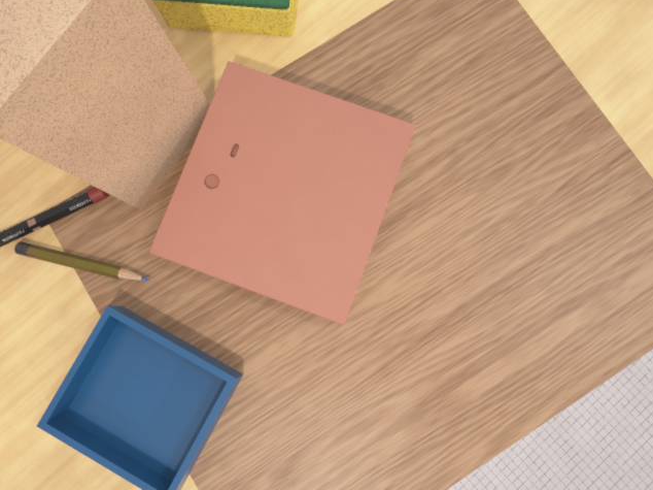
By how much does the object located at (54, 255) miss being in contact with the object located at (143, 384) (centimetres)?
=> about 1.8 centimeters
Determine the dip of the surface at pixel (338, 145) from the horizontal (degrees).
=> about 0 degrees
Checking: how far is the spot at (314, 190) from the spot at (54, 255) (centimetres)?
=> about 18.8 centimeters
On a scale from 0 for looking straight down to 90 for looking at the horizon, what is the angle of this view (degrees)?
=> about 8 degrees
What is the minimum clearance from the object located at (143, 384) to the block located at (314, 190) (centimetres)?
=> about 4.3 centimeters
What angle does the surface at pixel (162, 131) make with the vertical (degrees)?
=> about 0 degrees
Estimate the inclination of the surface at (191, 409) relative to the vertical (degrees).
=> about 90 degrees
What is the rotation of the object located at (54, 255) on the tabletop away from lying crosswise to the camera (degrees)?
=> about 14 degrees
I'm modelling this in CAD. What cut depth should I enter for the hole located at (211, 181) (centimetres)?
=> about 0.4 centimeters
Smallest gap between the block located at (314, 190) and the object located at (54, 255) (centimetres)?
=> about 1.8 centimeters
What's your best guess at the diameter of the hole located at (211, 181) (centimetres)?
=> about 1.0 centimeters
